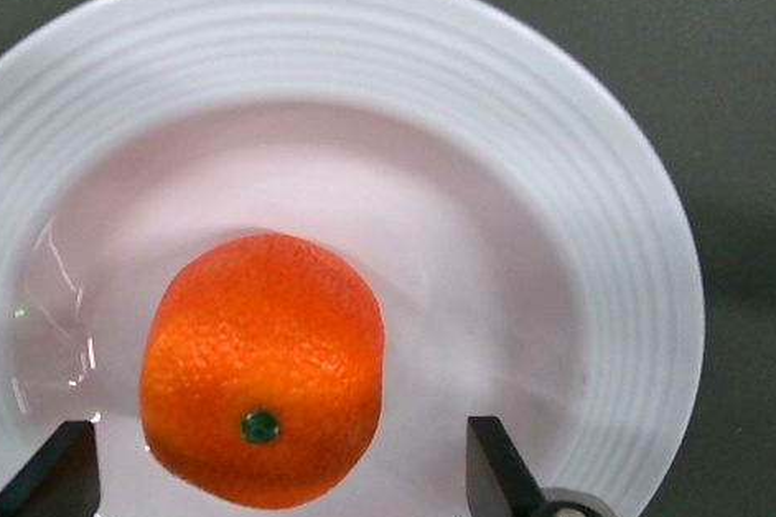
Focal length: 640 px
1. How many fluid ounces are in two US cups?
Two US cups hold 16 fluid ounces.
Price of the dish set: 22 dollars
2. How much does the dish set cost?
22 dollars
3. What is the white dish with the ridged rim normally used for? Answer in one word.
Serving
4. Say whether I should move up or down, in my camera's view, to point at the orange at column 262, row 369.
up
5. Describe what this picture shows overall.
An orange fruit with a green stem spot sits on a shiny white plate with a ridged rim. The plate is on a dark grey-green surface. Two dark gripper fingers reach in from the bottom of the view.
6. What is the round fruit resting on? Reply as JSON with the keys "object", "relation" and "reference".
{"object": "orange", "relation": "on", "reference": "white plate"}
